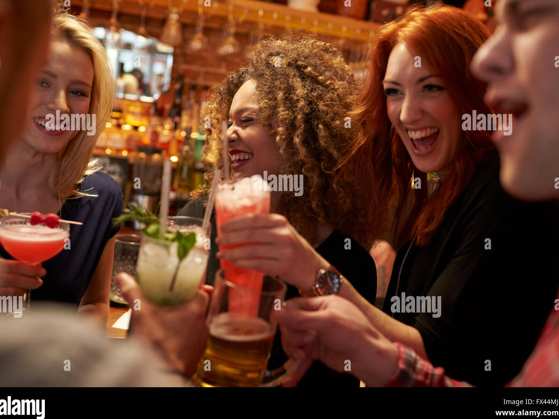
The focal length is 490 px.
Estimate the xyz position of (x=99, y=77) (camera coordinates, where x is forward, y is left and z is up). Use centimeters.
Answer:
(195, 72, 52)

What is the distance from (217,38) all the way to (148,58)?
2.11 feet

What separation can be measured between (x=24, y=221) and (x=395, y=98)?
3.98ft

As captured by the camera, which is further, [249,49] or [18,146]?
[249,49]

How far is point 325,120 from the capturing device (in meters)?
1.77

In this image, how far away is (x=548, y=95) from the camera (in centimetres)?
62

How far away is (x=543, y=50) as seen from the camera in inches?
24.6

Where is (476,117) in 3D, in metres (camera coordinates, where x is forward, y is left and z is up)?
(1.44, -0.58, 0.27)

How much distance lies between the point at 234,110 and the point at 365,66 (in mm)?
493

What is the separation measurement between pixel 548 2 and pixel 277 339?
1106 mm

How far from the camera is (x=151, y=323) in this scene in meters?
0.93

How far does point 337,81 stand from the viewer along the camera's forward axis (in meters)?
1.85

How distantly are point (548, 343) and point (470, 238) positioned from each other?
639mm

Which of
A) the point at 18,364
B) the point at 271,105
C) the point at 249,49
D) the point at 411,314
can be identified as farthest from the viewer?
the point at 249,49

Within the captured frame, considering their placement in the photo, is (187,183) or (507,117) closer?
(507,117)

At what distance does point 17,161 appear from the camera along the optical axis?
1.89m

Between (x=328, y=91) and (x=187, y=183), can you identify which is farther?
(x=187, y=183)

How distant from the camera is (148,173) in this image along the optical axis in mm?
3798

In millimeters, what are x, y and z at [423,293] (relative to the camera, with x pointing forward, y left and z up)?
(1378, -401, -235)

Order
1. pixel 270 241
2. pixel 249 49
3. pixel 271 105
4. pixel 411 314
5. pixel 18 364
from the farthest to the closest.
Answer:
pixel 249 49
pixel 271 105
pixel 411 314
pixel 270 241
pixel 18 364

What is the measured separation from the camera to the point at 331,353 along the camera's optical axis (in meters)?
1.05

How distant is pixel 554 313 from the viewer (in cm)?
119

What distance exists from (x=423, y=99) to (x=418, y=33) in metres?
0.19
